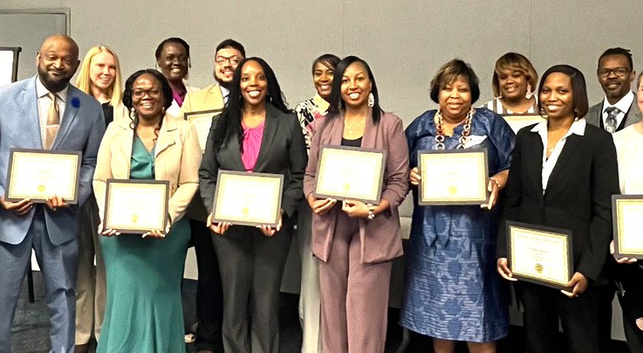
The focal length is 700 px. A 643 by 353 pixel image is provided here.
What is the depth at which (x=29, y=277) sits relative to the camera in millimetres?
5046

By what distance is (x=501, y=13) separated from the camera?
4.85 meters

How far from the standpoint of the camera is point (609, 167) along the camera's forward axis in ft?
8.17

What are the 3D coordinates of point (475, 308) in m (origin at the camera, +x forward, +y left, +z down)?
(2.89, -0.65, 0.55)

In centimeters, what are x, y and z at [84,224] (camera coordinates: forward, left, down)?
(374, 124, 25)

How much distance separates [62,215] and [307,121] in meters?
1.28

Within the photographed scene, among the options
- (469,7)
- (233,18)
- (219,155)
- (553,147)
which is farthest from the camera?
(233,18)

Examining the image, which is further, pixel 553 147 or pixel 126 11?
pixel 126 11

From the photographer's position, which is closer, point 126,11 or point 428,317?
point 428,317

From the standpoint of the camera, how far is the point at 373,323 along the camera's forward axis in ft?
9.97

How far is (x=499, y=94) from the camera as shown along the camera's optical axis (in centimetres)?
364

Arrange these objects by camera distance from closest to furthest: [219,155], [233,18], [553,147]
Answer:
[553,147] → [219,155] → [233,18]

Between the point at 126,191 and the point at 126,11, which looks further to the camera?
the point at 126,11

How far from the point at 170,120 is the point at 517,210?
1.62 m

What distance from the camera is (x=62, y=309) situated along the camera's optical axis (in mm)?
3372

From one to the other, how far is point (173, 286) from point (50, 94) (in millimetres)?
1038

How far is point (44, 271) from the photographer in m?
3.32

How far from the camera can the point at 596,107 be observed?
3.64 m

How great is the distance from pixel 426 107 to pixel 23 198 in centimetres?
300

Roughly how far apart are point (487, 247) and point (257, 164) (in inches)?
41.9

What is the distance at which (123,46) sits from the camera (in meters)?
6.33

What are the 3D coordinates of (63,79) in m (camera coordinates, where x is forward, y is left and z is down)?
(3.28, 1.17, -0.43)

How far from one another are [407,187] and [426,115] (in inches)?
13.1
